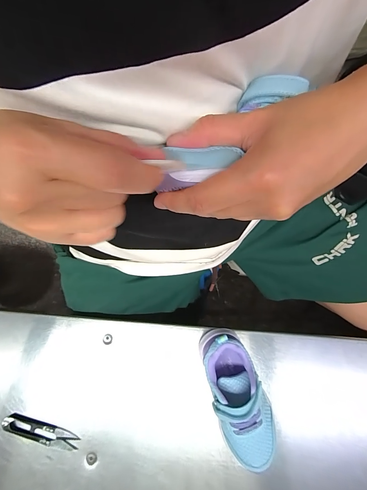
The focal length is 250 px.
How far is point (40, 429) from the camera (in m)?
0.336
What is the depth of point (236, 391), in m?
0.285
